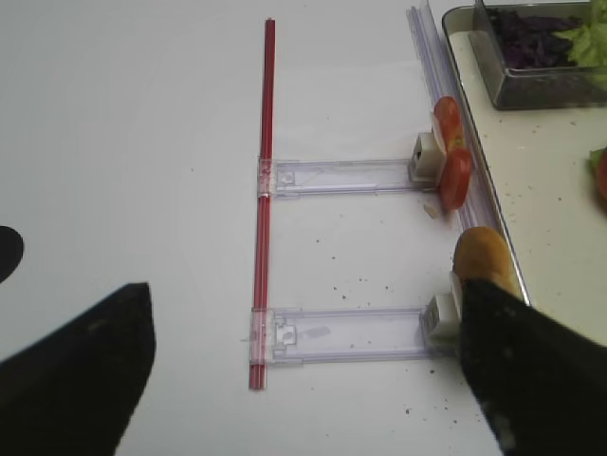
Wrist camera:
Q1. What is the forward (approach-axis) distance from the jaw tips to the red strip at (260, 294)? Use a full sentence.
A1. The forward offset of the red strip at (260, 294) from the gripper's fingertips along the gripper's pointing direction is 17.2 centimeters.

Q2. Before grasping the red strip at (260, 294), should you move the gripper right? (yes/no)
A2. No

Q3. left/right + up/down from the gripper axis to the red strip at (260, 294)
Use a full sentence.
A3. In the gripper's own frame, pointing the fingers straight at the red strip at (260, 294) calls for a shift of 3.0 centimeters to the left and 10.2 centimeters down.

